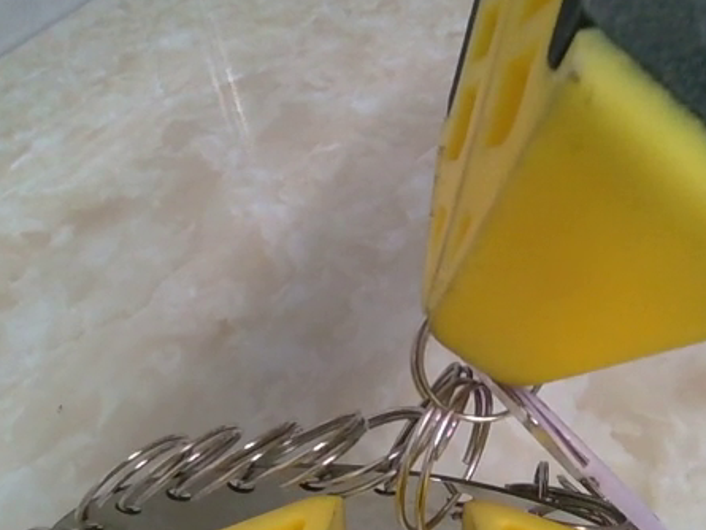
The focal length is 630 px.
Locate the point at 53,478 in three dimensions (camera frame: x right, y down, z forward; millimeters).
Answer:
(-122, 87, 256)

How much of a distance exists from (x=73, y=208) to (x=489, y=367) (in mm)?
361

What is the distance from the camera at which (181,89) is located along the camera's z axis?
468 mm

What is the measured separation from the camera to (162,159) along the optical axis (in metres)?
0.407

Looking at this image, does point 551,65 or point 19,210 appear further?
point 19,210

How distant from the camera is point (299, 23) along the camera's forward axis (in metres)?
0.520

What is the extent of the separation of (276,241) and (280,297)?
0.134 feet

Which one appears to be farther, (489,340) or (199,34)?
(199,34)

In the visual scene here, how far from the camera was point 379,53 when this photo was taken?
470mm

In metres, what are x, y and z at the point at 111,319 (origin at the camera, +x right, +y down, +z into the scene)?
(-0.118, 0.027, 0.315)

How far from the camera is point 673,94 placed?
0.159 ft

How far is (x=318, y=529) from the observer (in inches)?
3.08

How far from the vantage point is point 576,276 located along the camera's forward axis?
0.060 m

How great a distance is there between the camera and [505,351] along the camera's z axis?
71 mm

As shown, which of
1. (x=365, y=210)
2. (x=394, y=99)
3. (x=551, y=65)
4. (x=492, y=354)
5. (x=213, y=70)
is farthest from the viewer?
(x=213, y=70)

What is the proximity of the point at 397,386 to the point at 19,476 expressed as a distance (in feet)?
0.523

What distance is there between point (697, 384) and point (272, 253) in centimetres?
21.1
